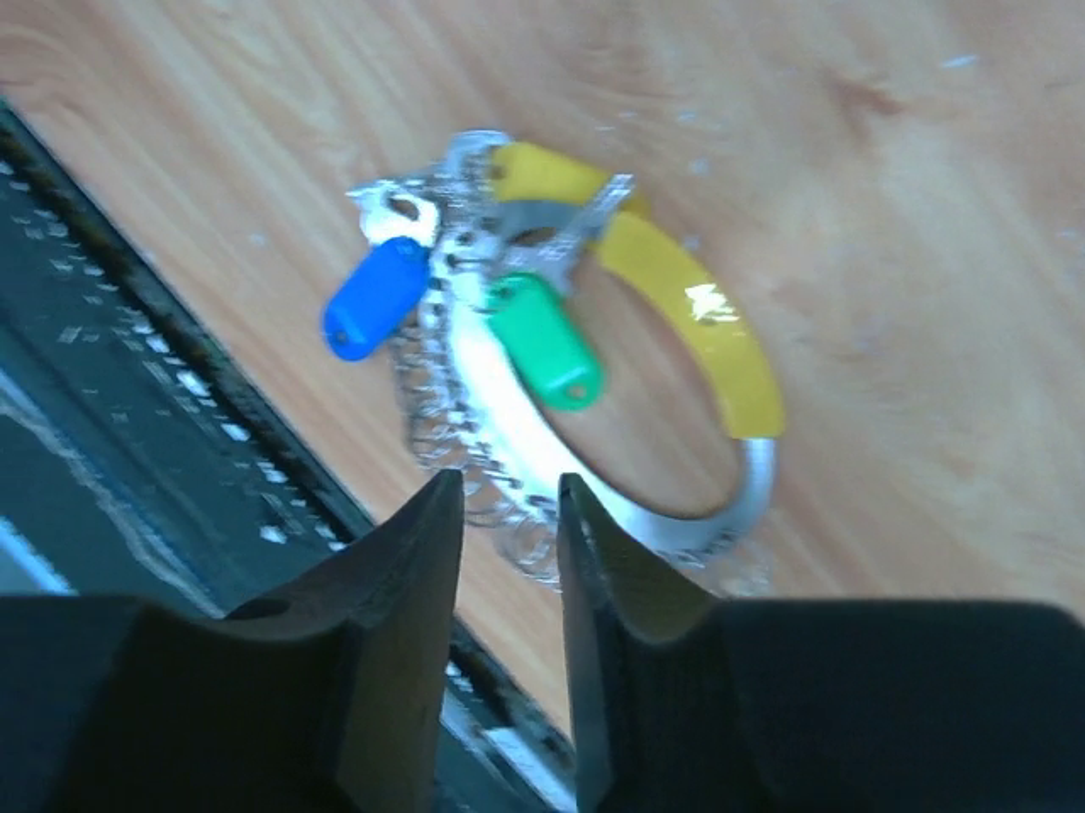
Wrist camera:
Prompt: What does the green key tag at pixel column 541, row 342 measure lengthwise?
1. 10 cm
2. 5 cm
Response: 2

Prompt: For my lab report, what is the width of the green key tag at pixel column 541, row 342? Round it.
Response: 2 cm

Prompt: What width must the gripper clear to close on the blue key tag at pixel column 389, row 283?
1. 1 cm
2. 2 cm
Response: 2

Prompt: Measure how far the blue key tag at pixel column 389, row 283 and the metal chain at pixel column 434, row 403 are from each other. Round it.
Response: 4 cm

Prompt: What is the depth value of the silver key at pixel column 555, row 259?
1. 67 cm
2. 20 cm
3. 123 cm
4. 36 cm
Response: 2

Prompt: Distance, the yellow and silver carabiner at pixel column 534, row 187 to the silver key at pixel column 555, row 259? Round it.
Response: 2 cm

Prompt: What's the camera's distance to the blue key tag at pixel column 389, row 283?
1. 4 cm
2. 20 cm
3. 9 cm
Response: 2

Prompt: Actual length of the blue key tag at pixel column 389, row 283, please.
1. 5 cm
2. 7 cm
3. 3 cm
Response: 1

